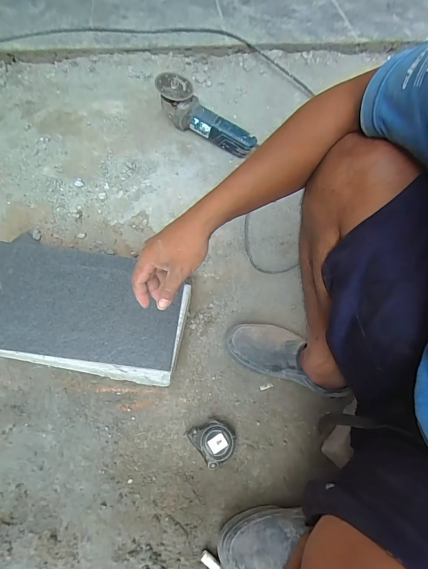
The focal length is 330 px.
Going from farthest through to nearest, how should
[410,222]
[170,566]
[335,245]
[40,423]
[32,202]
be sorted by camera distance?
[32,202], [40,423], [170,566], [335,245], [410,222]

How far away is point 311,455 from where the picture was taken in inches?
24.35

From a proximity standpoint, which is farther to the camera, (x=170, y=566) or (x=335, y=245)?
(x=170, y=566)

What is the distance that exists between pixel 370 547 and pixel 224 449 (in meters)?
0.379

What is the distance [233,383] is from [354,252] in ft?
1.321

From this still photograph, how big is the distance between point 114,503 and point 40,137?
2.885 ft

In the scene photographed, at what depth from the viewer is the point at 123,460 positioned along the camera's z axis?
1.940 ft

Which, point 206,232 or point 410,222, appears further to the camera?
point 206,232

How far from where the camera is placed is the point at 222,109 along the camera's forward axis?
3.156 feet

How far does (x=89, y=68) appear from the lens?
3.365 feet

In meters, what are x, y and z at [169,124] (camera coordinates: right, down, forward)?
(-0.123, -0.438, 0.903)

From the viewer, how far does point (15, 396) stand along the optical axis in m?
0.635

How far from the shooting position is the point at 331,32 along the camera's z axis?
1.021 meters

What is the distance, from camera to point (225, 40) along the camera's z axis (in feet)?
3.492

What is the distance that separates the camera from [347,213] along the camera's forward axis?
0.361 m

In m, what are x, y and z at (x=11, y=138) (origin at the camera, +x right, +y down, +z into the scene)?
(-0.532, -0.383, 0.861)

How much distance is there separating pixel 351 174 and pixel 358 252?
8.3 cm

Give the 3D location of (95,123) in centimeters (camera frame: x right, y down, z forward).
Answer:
(-32.8, -44.5, 90.7)

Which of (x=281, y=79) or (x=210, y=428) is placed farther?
(x=281, y=79)

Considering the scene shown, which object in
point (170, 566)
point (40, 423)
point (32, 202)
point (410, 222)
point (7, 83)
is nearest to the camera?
point (410, 222)

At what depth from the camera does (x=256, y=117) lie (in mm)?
955

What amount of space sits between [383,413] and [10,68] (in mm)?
1328

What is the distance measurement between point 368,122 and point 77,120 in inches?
32.55
